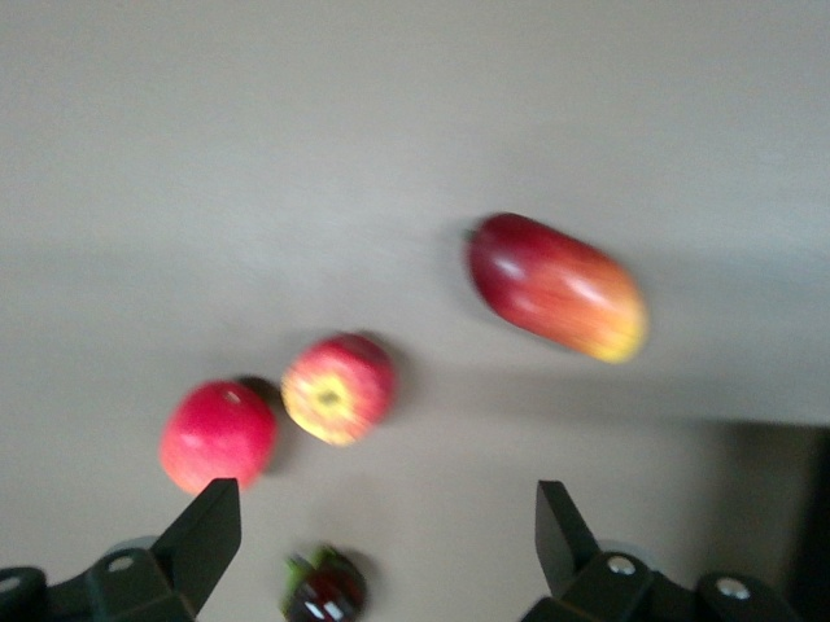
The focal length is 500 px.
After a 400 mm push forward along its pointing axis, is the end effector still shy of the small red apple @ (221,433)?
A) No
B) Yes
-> A)
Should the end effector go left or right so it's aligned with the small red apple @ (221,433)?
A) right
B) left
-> B)
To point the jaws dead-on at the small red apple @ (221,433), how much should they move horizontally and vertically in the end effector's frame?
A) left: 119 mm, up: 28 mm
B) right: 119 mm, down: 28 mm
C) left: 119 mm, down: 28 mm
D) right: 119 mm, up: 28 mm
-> C)
